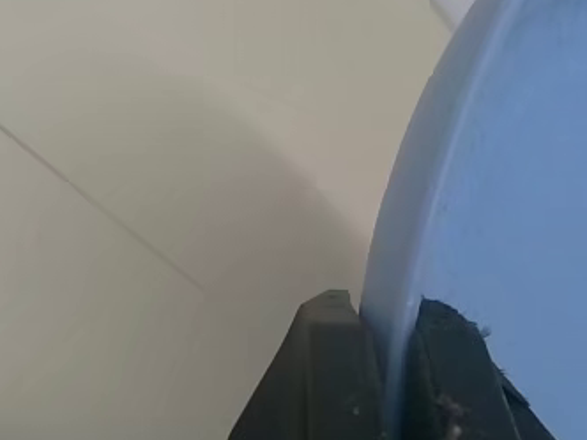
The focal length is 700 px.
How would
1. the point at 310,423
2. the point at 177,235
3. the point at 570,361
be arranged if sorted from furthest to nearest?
the point at 177,235 → the point at 570,361 → the point at 310,423

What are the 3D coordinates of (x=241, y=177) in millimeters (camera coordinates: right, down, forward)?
(-22, -17, 297)

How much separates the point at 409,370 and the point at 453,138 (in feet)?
0.091

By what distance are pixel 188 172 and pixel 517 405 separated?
0.222 metres

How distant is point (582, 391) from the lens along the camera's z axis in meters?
0.150

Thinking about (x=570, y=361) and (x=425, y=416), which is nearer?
(x=425, y=416)

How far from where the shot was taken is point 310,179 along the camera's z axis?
0.323 metres

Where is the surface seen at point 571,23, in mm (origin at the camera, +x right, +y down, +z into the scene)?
(55, -39, 139)

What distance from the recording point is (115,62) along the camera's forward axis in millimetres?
283

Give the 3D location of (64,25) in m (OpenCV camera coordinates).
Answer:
(-0.087, -0.073, 0.273)

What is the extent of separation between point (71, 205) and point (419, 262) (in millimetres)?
182

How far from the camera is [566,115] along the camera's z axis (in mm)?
142

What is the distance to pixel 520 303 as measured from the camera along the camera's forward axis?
0.434 feet

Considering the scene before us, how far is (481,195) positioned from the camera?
0.125 m

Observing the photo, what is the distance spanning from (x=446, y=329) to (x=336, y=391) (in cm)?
1.7

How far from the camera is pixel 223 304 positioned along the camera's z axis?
259 mm

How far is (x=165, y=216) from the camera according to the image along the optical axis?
0.262m

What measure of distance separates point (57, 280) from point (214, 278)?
0.200 ft

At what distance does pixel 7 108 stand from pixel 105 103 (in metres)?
0.039

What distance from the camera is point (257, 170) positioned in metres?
0.305

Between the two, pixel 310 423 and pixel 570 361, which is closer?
pixel 310 423

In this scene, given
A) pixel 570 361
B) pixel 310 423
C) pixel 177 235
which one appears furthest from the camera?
pixel 177 235
